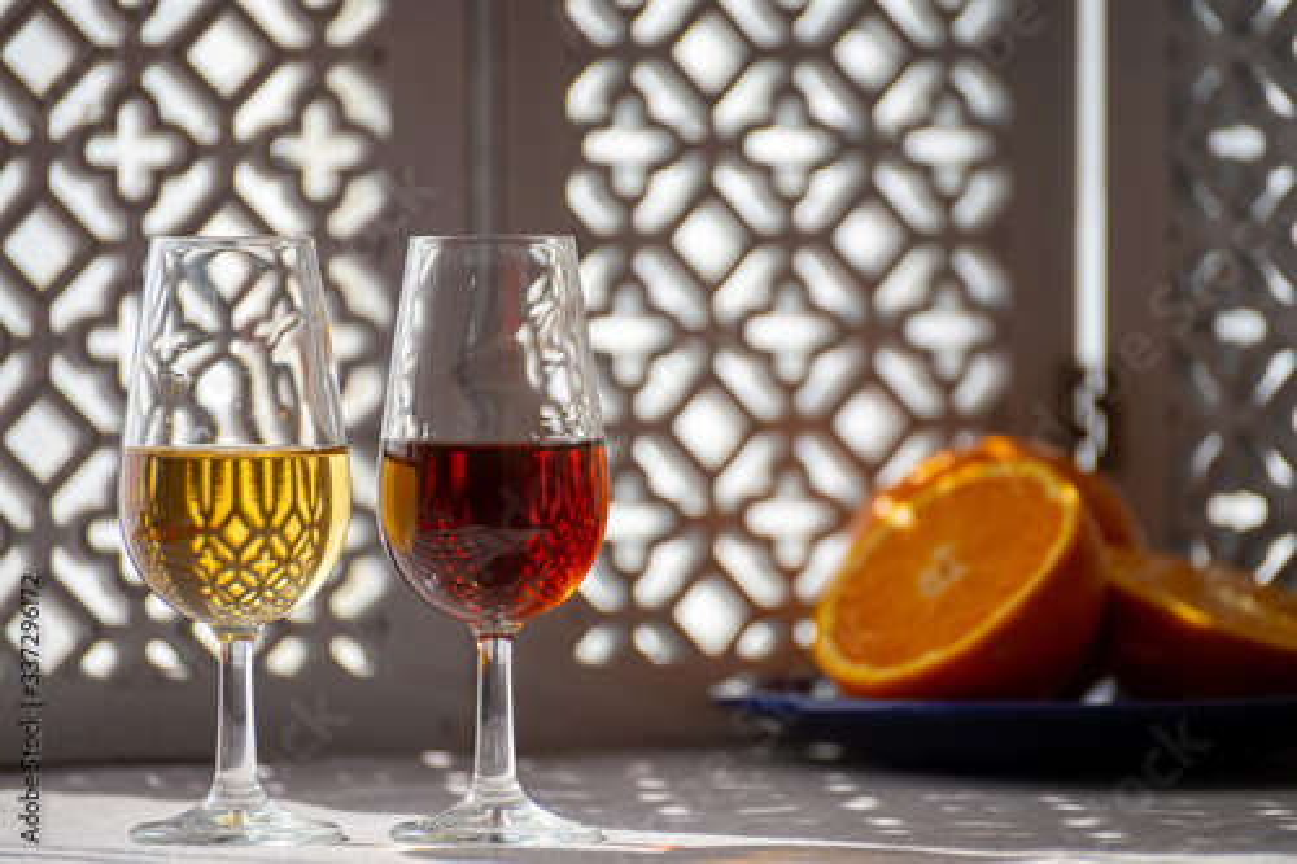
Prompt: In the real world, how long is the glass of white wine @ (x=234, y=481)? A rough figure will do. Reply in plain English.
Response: The estimate for the length of the glass of white wine @ (x=234, y=481) is 151 millimeters.

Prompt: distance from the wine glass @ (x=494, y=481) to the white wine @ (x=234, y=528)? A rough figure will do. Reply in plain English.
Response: Measured in 3D, the distance from the wine glass @ (x=494, y=481) to the white wine @ (x=234, y=528) is 66 millimeters.

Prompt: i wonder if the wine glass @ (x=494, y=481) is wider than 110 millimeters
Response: Nope

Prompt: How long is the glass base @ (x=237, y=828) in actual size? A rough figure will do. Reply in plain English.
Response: The longest side of the glass base @ (x=237, y=828) is approximately 52 millimeters.

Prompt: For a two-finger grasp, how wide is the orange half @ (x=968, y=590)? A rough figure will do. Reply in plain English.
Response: The width of the orange half @ (x=968, y=590) is 93 millimeters.

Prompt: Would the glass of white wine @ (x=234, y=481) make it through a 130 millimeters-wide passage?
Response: Yep

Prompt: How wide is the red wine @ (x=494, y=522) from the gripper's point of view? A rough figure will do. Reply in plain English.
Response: The breadth of the red wine @ (x=494, y=522) is about 56 millimeters.

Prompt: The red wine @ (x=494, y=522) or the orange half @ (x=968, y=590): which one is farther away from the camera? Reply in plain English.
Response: Of the red wine @ (x=494, y=522) and the orange half @ (x=968, y=590), the more remote from the camera is the orange half.

